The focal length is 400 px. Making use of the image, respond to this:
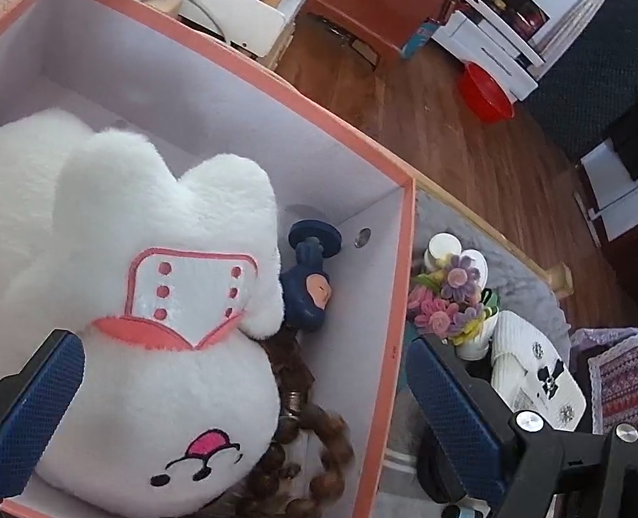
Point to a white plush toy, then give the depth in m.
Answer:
(83, 273), 0.142 m

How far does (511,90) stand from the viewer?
200.6 centimetres

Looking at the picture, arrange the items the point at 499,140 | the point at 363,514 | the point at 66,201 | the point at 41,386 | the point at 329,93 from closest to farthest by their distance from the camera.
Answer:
the point at 41,386
the point at 66,201
the point at 363,514
the point at 329,93
the point at 499,140

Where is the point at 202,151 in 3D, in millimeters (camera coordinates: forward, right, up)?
(342, -104, 97)

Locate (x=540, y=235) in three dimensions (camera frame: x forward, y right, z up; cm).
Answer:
(170.3, 106.5, 8.1)

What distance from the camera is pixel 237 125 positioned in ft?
1.03

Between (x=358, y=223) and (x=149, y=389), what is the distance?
0.26m

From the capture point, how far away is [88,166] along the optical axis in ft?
0.49

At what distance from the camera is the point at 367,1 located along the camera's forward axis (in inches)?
47.09

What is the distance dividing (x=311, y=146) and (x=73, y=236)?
0.22m

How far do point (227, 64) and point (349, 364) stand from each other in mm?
238

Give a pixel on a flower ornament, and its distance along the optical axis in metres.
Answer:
(451, 300), 0.400 metres

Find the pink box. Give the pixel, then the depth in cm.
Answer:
[396, 300], 28.6 cm

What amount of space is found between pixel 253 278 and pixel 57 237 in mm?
100

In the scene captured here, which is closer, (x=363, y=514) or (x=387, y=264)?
(x=363, y=514)

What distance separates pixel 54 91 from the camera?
27.7cm

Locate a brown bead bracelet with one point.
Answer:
(305,468)

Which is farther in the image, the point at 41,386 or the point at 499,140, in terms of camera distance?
the point at 499,140

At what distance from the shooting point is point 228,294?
0.626ft

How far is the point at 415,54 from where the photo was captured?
172.6 centimetres

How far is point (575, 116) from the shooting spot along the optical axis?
226.8 centimetres
